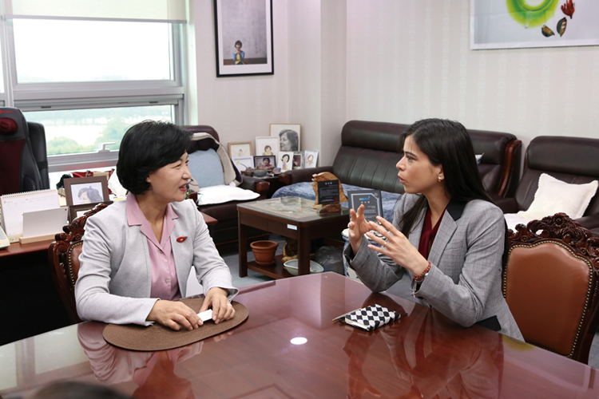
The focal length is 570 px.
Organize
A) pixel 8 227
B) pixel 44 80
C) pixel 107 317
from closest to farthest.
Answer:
pixel 107 317 < pixel 8 227 < pixel 44 80

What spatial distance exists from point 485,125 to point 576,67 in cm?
87

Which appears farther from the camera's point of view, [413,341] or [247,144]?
[247,144]

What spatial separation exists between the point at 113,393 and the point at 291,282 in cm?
144

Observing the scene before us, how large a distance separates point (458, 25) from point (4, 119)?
370 cm

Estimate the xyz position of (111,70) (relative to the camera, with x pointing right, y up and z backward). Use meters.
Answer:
(-1.79, 1.23, -5.43)

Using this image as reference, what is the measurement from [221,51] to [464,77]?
2.41m

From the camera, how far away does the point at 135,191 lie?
190cm

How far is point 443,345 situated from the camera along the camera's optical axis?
1.47 meters

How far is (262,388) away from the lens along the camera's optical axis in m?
1.27

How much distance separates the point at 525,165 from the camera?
4.41m

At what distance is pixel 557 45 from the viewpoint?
432cm

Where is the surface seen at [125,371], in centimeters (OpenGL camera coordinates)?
(-41, -40, -134)

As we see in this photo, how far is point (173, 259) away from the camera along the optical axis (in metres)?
1.90

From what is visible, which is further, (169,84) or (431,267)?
(169,84)

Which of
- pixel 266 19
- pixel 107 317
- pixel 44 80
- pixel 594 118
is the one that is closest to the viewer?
pixel 107 317

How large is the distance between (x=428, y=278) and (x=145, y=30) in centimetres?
480

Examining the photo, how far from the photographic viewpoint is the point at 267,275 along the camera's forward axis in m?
4.31

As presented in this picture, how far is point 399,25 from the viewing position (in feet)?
18.1

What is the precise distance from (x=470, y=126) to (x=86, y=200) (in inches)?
134

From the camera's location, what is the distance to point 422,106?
5395mm

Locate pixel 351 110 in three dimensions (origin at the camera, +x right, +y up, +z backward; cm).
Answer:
(56, 96, -614)

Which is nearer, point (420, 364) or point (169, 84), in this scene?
point (420, 364)
